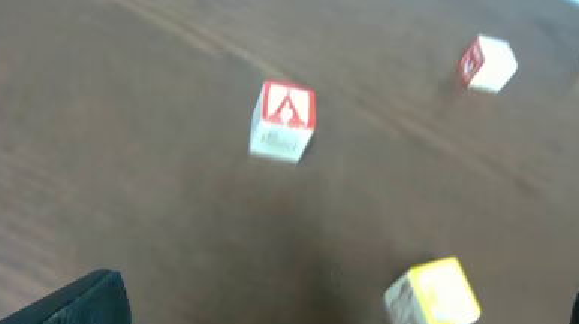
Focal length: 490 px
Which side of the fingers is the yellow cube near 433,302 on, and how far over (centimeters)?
Right 4.0 cm.
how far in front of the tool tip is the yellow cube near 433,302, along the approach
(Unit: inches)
3.8 in.
